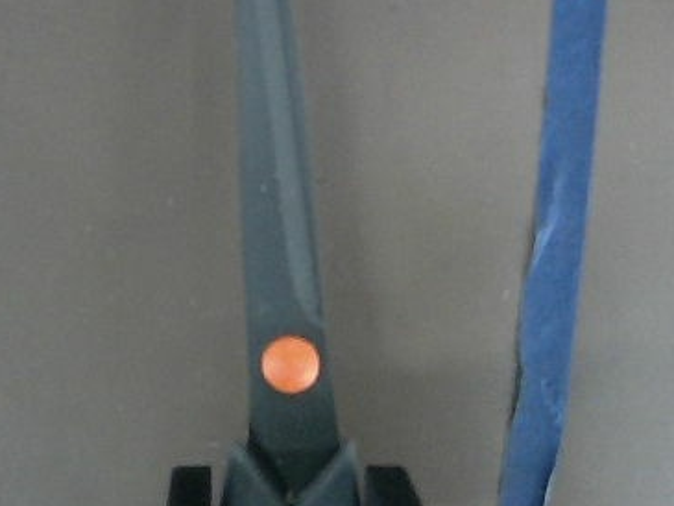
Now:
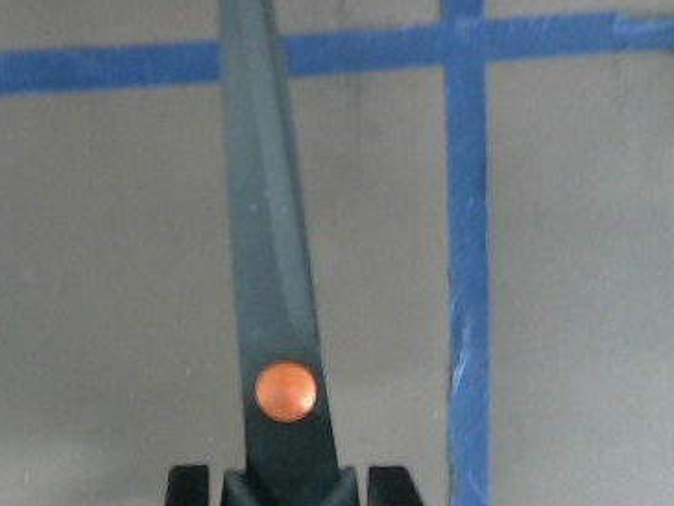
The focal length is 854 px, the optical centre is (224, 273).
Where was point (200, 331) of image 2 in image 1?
[194, 146]
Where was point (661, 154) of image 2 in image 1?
out of view
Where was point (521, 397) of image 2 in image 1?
[623, 281]
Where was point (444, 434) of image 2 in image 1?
[514, 323]
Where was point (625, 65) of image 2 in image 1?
out of view
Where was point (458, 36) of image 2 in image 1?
out of view
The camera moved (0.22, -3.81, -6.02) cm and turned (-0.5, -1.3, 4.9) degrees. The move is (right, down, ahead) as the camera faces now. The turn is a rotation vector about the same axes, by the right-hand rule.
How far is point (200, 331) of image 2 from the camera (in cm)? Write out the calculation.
In image 1: (194, 146)
Lens distortion: small
Corrected for the turn = (194, 146) rotated by (0.5, 1.3, -4.9) degrees = (202, 141)
Disparity in y = 141 - 331 = -190 px
Pixels from centre = 141 - 273 = -132 px
Depth = (focal length * move down - pixels from centre * move ahead) / disparity = (854 * (-3.81) - (-132) * (-6.02)) / (-190) = (-3253.74 - 794.64) / (-190) = -4048.38 / (-190) = 21.3 cm
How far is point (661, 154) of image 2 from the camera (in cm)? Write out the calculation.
In image 1: out of view, so can't triangulate
Depth by eye: about 20.7 cm
